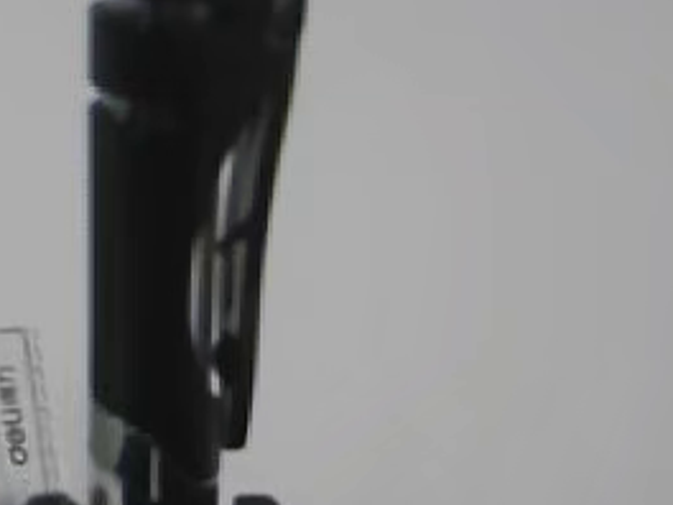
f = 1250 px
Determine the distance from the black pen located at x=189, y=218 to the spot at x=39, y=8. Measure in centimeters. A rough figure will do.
44 centimeters
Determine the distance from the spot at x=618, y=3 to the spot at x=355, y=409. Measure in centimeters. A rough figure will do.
29 centimeters
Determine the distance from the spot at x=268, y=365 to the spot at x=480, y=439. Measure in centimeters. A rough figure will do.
6 centimeters
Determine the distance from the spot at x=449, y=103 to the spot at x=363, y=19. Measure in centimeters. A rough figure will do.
7 centimeters
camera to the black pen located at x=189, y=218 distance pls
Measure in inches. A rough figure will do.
4 inches
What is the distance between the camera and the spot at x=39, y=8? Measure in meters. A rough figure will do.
0.51 meters
